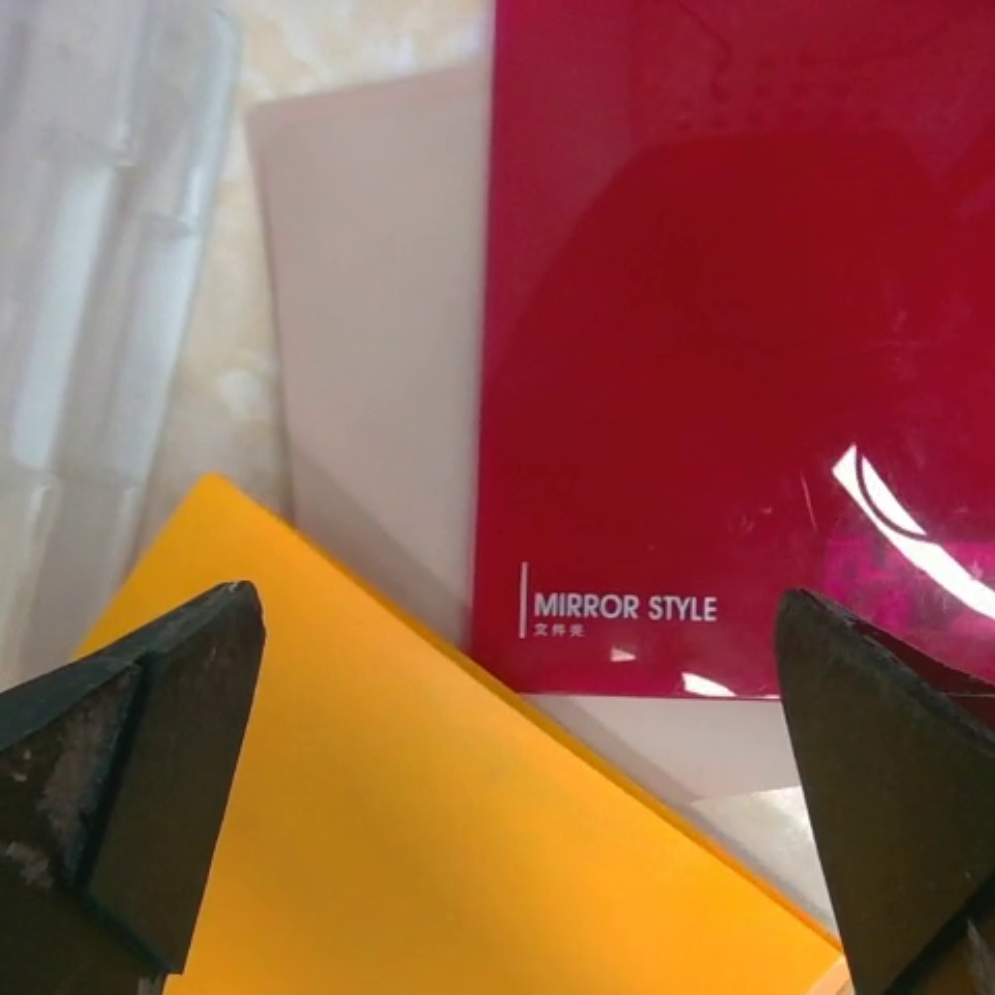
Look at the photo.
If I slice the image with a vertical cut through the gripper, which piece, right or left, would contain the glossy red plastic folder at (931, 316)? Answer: Right.
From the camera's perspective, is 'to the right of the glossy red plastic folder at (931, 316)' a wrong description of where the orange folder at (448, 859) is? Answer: Yes.
